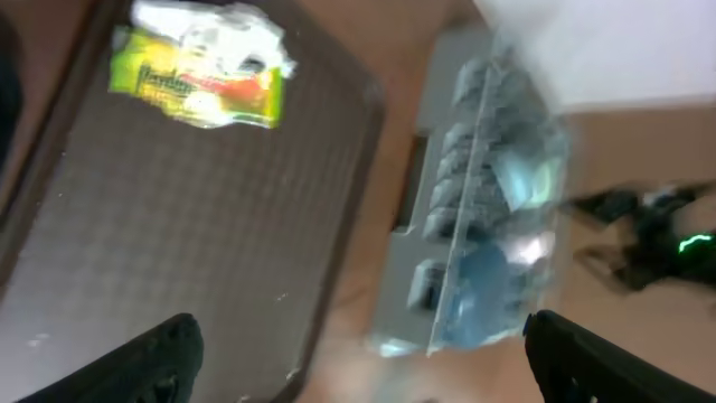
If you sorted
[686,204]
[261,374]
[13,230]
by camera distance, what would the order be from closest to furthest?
1. [13,230]
2. [261,374]
3. [686,204]

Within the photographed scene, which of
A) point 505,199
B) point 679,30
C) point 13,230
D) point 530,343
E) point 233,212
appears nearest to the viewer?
point 530,343

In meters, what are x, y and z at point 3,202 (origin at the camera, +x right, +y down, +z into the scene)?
(-0.221, 0.000, 0.223)

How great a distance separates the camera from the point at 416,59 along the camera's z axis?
52.5 cm

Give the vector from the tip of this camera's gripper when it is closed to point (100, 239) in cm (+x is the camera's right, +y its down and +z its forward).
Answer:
(-19.1, -0.7, 17.0)

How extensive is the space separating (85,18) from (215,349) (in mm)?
286

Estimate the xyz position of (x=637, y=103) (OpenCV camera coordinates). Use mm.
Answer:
(664, -238, 862)

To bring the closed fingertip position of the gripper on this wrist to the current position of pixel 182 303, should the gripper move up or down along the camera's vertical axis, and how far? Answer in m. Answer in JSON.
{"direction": "down", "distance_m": 0.055}

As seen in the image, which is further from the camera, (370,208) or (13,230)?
(370,208)

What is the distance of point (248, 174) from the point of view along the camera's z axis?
349mm

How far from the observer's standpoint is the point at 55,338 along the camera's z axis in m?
0.253

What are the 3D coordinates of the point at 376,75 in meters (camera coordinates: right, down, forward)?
(0.021, -0.163, 0.465)

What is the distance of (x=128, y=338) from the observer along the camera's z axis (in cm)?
28.6

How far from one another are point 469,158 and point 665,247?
0.243 meters

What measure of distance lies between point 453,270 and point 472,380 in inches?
17.81

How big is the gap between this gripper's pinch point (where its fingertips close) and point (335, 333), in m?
0.386

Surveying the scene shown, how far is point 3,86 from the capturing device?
203mm

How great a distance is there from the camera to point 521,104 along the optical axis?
0.557m

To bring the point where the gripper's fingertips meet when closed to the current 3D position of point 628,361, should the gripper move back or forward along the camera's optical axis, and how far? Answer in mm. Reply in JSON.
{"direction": "back", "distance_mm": 32}

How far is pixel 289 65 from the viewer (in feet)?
1.188

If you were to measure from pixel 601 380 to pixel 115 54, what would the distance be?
324mm

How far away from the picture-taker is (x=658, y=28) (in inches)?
25.71

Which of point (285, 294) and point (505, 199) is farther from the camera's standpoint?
point (505, 199)

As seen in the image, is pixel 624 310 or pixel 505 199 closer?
pixel 505 199

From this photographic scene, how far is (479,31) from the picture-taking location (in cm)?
50.2

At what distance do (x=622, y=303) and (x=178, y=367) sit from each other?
93.5 centimetres

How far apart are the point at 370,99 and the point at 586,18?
1.642 ft
